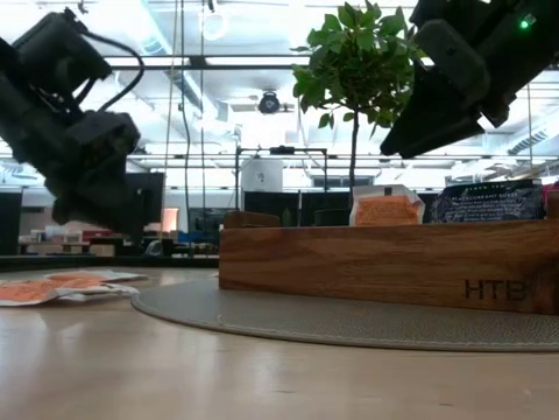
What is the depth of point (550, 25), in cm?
26.3
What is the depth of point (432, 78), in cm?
27.4
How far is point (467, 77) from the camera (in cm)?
23.2
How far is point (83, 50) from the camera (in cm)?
38.5
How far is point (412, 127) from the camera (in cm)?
30.7
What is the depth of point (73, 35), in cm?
37.7
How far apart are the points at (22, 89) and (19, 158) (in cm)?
6.9
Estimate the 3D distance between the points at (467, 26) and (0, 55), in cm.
43.7
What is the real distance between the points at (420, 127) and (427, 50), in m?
0.07
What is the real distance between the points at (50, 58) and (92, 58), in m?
0.04
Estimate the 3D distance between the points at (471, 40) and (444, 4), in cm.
6.9
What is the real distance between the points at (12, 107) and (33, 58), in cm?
5.2
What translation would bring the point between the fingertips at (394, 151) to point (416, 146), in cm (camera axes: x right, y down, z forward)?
2.4, -0.6, 1.3
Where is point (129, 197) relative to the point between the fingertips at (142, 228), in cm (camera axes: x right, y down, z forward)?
-0.2, -3.3, -2.5
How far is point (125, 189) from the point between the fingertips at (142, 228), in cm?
4.9
